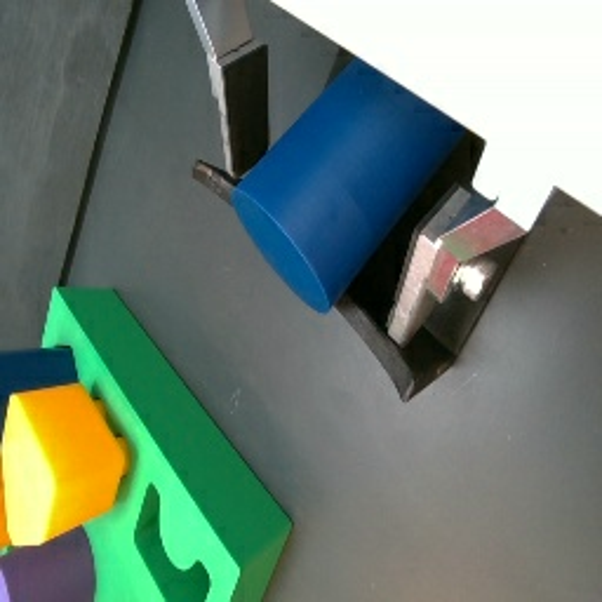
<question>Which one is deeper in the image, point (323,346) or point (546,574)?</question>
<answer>Point (323,346)</answer>
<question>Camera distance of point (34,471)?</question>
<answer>Approx. 20.2 centimetres</answer>
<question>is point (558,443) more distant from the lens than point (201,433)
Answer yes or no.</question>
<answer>No</answer>
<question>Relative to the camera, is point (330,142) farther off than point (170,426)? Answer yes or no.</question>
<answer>No</answer>
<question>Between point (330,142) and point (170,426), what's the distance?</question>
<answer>Approx. 17.9 centimetres</answer>
